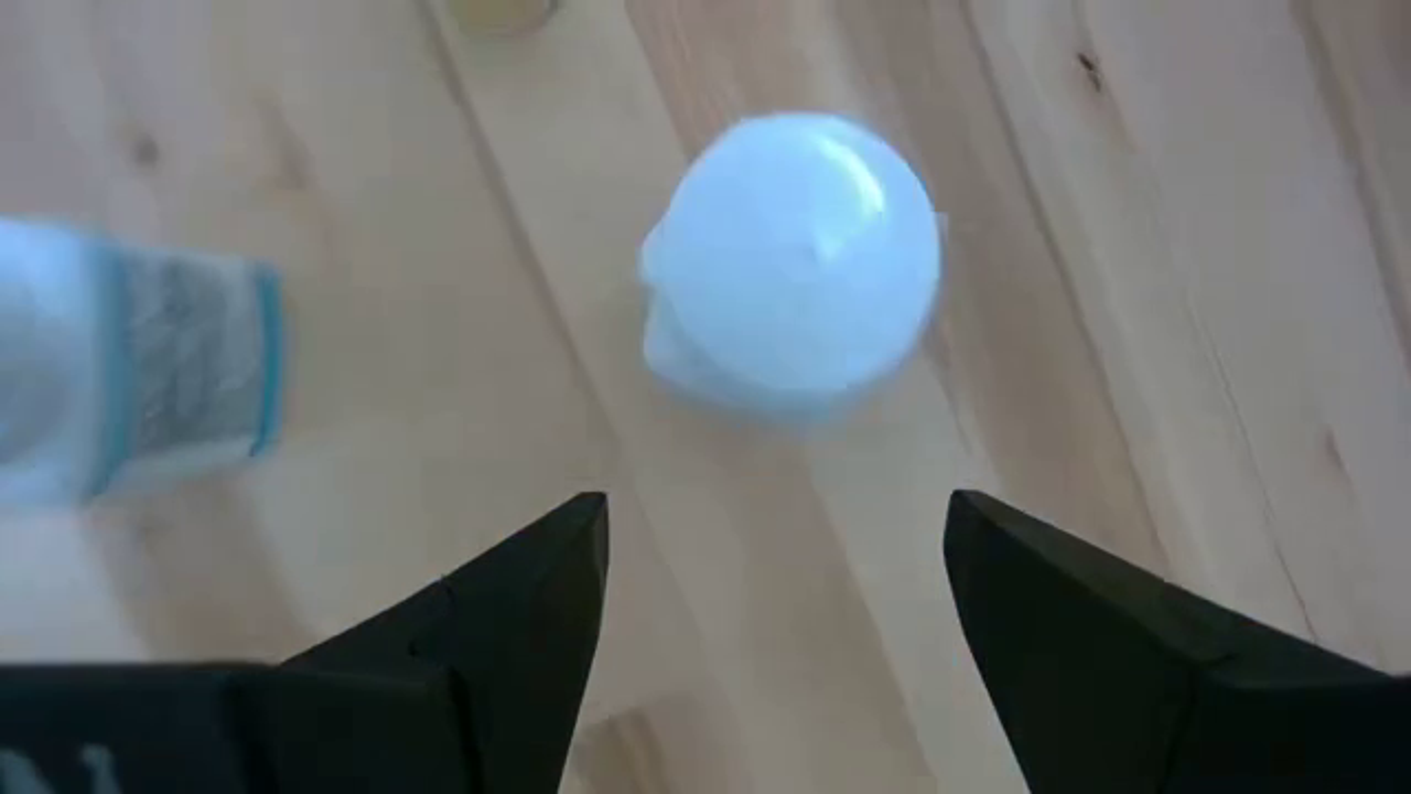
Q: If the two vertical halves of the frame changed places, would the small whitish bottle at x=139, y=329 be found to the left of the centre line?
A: No
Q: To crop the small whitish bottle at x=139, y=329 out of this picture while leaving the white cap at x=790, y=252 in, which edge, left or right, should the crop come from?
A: Left
